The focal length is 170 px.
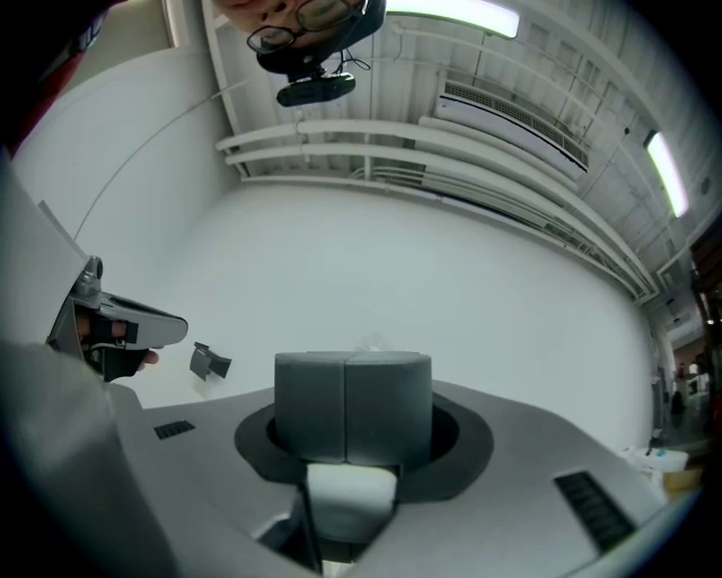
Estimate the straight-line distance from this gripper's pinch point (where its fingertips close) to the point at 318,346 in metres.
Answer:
0.626

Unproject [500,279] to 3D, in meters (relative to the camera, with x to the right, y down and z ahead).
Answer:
(0.803, -0.083, 0.855)

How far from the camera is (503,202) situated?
1.013 metres

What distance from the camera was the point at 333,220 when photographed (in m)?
1.045

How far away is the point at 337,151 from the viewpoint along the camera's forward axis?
0.976 meters

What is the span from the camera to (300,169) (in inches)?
55.84

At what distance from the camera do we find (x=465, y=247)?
96.2 centimetres

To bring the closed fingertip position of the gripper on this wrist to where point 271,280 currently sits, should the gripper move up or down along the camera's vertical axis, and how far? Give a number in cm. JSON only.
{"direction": "up", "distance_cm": 12.0}

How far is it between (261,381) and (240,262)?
69.3cm

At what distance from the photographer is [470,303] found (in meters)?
0.783

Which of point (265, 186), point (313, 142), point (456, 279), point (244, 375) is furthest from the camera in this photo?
point (265, 186)

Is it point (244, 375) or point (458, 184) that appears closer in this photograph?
point (244, 375)

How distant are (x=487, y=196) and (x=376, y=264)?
106.9 centimetres

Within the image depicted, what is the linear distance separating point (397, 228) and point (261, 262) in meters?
0.844

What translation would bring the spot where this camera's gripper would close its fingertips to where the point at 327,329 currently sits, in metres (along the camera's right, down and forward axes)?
(-0.156, 0.102, 0.609)

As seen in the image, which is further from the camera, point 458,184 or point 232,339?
point 458,184

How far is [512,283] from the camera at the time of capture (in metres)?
0.844

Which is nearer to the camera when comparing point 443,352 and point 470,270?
point 443,352

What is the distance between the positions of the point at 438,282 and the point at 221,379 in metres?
1.145

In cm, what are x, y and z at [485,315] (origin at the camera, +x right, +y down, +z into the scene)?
(60.5, 11.2, 74.8)

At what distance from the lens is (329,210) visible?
109.8 centimetres

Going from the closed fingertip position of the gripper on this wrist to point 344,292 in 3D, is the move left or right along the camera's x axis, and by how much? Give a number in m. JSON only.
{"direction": "left", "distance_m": 0.091}

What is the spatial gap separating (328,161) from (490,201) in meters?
1.442

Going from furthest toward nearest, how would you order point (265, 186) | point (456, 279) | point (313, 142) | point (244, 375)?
point (265, 186) > point (313, 142) > point (456, 279) > point (244, 375)

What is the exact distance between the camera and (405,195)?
120.3 centimetres

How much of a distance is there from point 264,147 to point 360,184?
39.46 inches

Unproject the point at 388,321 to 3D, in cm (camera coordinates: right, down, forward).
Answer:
(10.2, 12.3, 73.6)
